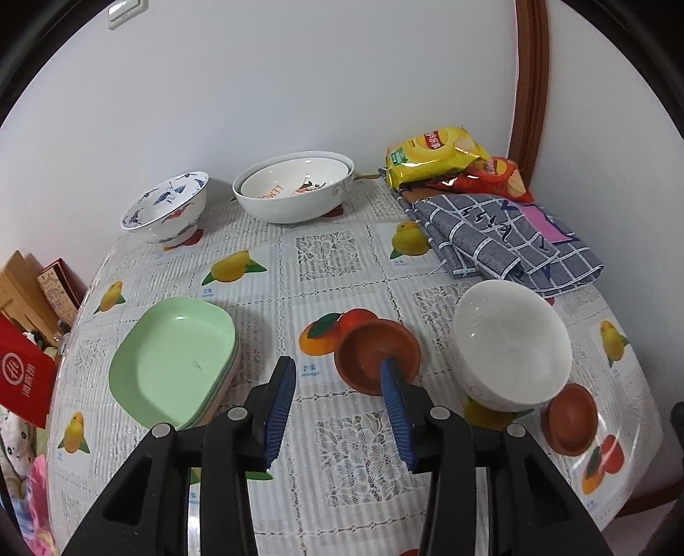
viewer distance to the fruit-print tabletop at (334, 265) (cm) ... 32
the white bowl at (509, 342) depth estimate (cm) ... 22
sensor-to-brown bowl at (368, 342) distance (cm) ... 23
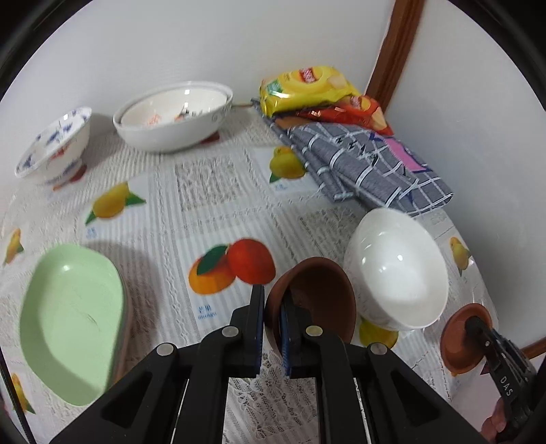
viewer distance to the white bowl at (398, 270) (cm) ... 21
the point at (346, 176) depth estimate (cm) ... 23
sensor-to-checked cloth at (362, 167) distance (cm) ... 22
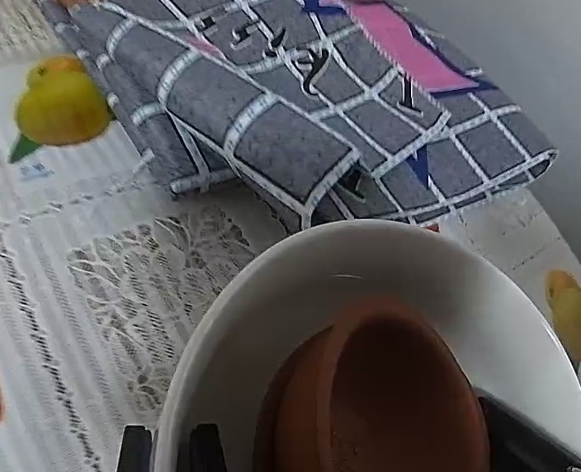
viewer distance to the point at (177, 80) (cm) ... 21
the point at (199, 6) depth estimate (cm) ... 27
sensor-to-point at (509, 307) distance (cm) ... 14
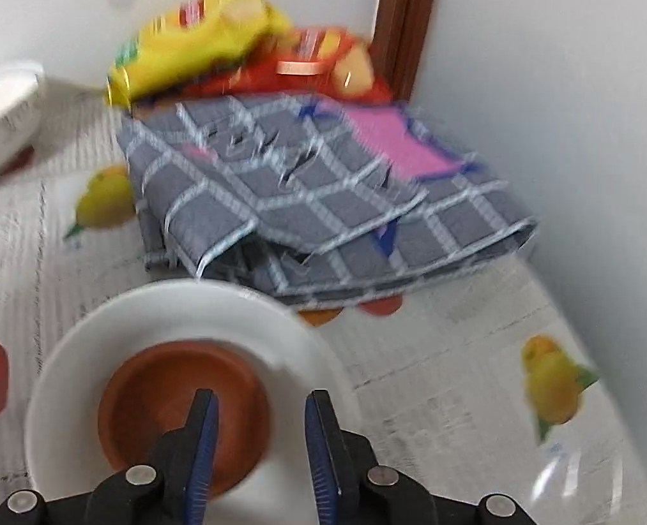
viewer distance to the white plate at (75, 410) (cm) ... 12
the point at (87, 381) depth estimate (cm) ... 13
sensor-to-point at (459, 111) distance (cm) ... 48
